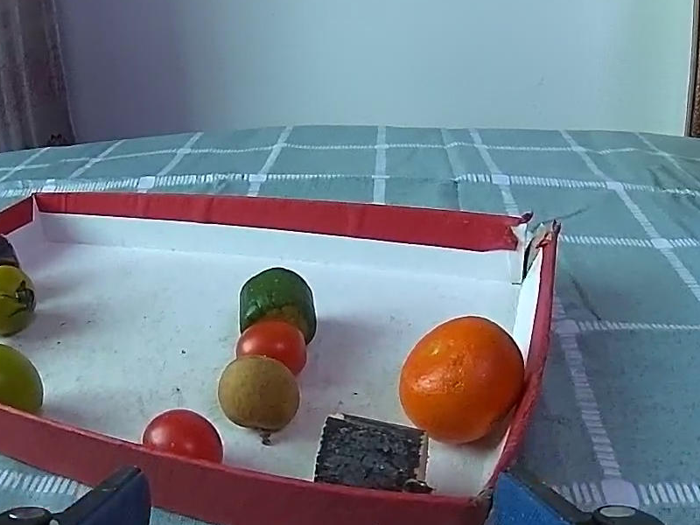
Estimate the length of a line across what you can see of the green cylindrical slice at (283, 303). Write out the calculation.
True size ≈ 3.2 cm
Endpoints: (240, 296), (314, 308)
Size in the image = sqrt((314 - 240)^2 + (308 - 296)^2) = 75 px
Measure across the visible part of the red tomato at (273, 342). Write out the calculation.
True size ≈ 2.7 cm
Endpoints: (242, 333), (306, 353)
Size in the image = sqrt((306 - 242)^2 + (353 - 333)^2) = 67 px
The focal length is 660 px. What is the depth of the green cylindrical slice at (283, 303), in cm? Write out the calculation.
Distance from the camera = focal length * true size / size in the image = 660 * 3.2 / 75 = 28.2 cm
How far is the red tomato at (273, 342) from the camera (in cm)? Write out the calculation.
Distance from the camera = focal length * true size / size in the image = 660 * 2.7 / 67 = 26.6 cm
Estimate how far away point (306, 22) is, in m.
1.078
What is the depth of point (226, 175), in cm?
48.4
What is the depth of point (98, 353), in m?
0.289
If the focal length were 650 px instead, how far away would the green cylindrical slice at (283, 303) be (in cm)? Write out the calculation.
Distance from the camera = focal length * true size / size in the image = 650 * 3.2 / 75 = 27.7 cm
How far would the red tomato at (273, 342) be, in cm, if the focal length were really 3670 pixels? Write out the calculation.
Distance from the camera = focal length * true size / size in the image = 3670 * 2.7 / 67 = 147.9 cm
